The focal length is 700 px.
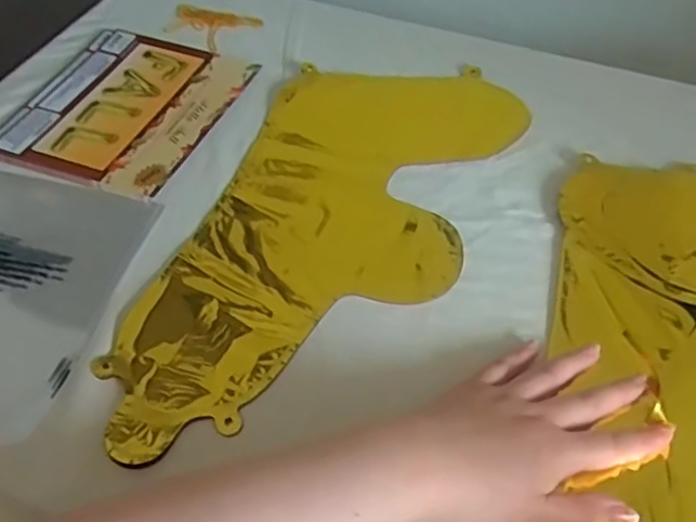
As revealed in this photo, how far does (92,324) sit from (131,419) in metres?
0.09

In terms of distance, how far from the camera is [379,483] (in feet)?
1.15

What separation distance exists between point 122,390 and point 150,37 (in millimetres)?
414

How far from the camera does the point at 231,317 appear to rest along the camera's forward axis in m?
0.48

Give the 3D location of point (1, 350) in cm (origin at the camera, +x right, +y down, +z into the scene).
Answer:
(-22.7, 5.8, 45.2)

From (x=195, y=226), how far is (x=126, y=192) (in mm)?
68

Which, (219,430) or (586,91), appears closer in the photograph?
(219,430)

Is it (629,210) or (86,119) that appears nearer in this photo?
(629,210)

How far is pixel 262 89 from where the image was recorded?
641mm

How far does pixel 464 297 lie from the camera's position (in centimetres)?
49.4

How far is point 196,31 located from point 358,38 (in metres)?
0.17

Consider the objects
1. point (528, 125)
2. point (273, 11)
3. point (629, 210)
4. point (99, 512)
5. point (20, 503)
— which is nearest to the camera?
point (99, 512)

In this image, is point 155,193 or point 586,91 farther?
point 586,91

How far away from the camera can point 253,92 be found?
63.8cm

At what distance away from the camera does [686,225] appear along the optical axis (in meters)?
0.53

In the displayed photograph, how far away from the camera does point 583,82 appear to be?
0.65 m

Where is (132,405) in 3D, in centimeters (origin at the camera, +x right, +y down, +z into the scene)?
(-13.4, 9.0, 43.1)

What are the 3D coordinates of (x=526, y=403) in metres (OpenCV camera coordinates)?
(0.105, 0.083, 0.412)

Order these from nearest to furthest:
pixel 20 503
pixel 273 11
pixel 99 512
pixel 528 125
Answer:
pixel 99 512 → pixel 20 503 → pixel 528 125 → pixel 273 11

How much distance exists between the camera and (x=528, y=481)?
37.0 centimetres

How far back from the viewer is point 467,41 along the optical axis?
2.363 feet

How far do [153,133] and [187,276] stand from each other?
167 millimetres

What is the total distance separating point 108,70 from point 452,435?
1.599 ft
